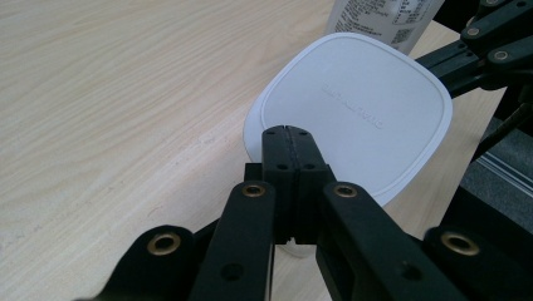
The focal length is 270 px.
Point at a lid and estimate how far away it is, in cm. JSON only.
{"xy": [352, 92], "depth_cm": 13.8}
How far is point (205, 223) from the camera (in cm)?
20.9
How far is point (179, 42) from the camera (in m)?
0.323
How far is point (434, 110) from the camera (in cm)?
12.6
